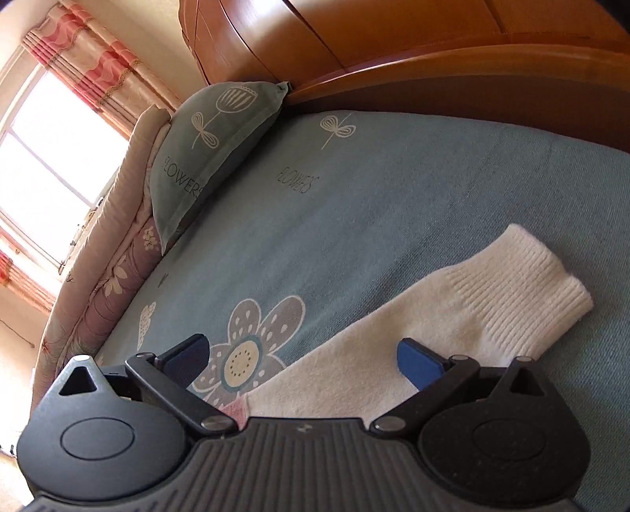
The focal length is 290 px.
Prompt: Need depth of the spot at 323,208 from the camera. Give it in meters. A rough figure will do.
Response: 0.29m

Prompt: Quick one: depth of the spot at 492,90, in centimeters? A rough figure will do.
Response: 17cm

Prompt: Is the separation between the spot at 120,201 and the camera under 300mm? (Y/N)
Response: N

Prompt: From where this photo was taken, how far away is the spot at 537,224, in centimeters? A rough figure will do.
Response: 12cm

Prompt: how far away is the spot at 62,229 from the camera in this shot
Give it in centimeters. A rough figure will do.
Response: 195cm

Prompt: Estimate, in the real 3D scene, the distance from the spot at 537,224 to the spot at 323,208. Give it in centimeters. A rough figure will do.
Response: 21cm

